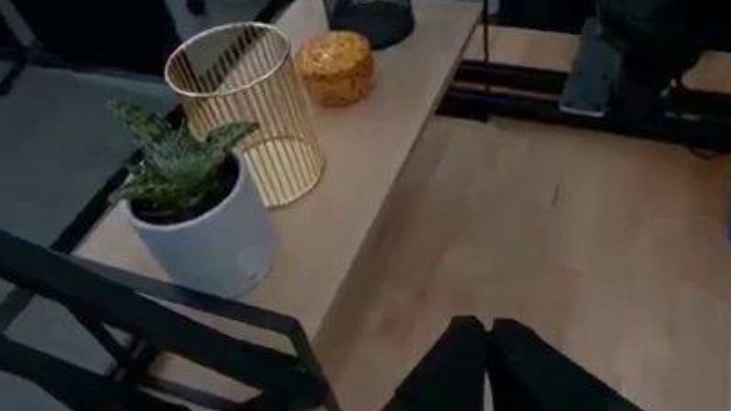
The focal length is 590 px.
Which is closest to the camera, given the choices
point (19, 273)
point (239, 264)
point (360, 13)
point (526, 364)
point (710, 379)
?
point (526, 364)

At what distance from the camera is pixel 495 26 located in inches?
31.53

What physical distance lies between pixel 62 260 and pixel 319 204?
0.553 ft

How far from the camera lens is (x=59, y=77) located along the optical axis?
91.85 inches

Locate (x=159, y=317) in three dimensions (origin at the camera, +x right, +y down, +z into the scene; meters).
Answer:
(-0.111, 0.061, 0.329)

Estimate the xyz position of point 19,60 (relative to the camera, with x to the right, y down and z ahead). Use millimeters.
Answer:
(-1326, -553, 2442)

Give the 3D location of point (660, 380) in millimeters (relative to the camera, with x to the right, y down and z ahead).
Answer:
(236, 140, 439)

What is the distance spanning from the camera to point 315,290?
0.376 m

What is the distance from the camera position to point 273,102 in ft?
1.263

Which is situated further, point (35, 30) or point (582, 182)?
point (35, 30)

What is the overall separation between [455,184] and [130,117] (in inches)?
14.22

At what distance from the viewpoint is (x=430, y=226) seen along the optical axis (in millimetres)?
588

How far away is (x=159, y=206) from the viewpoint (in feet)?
1.126

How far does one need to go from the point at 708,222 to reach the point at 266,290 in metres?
0.422

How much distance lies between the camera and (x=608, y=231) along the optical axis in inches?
21.53

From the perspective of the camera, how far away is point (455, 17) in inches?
22.31

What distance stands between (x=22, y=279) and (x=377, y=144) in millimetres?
252

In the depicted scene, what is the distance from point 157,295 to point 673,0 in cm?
49.0

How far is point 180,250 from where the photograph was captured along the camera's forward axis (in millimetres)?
346

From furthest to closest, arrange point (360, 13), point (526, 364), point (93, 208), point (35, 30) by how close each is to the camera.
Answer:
point (35, 30) → point (93, 208) → point (360, 13) → point (526, 364)

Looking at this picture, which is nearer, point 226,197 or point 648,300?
point 226,197

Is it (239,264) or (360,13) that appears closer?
(239,264)

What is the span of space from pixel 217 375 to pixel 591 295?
1.090 feet
